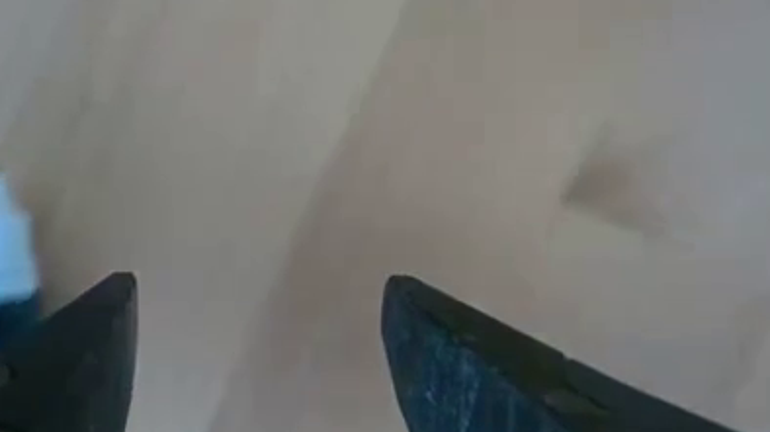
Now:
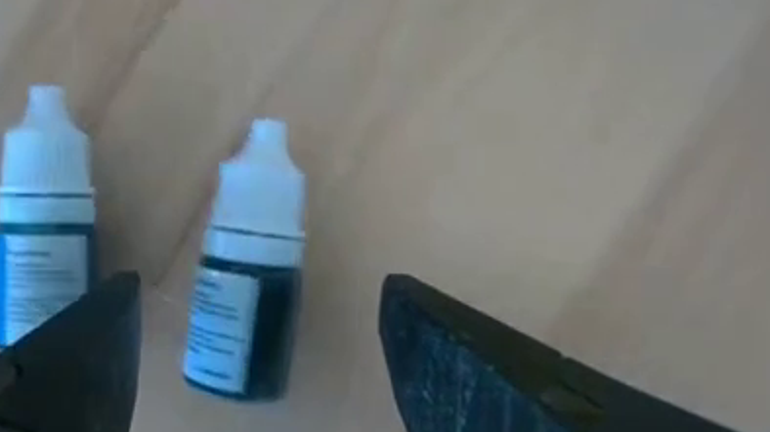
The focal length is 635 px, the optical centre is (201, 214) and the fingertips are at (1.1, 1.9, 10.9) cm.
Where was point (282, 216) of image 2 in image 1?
[10, 255]
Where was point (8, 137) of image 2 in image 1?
out of view
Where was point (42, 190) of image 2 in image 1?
out of view
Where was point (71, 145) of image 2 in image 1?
out of view
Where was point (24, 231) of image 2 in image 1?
out of view
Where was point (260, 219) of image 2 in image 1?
out of view
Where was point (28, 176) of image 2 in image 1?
out of view
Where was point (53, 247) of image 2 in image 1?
out of view
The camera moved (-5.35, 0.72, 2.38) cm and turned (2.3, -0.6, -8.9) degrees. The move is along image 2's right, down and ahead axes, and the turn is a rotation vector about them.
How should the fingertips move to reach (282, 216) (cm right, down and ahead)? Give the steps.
Match in image 1: (10, 255)
Lens distortion: small
Corrected for the turn = (10, 255) rotated by (-2.3, 0.6, 8.9) degrees = (11, 251)
Shift in x = 11 - 282 = -271 px
Pixels from centre = 11 - 201 = -190 px
Depth = (focal length * move right - pixels from centre * move ahead) / shift = (635 * (-5.35) - (-190) * 2.38) / (-271) = (-3397.25 - (-452.2)) / (-271) = -2945.05 / (-271) = 10.9 cm
Right of the camera = (x - centre x) * depth / focal length = (282 - 201) * 10.9 / 635 = 1.4 cm
Down from the camera = (y - centre y) * depth / focal length = (216 - 214) * 10.9 / 635 = 0.0 cm
Offset = (right, down, depth) - fingertips = (1.4, 0.0, 10.9) - (1.1, 1.9, 10.9) = (0.3, -1.9, 0.0) cm
Would closing now pinch that exact spot? maybe
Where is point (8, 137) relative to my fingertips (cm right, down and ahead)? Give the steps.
Match in image 1: out of view, so can't triangulate
Depth by eye: about 11.4 cm
Right of the camera = (x - centre x) * depth / focal length = (8 - 201) * 11.4 / 635 = -3.5 cm
Down from the camera = (y - centre y) * depth / focal length = (137 - 214) * 11.4 / 635 = -1.4 cm
Offset = (right, down, depth) - fingertips = (-3.5, -1.4, 11.4) - (1.1, 1.9, 10.9) = (-4.6, -3.3, 0.5) cm
Would closing now pinch that exact spot? no
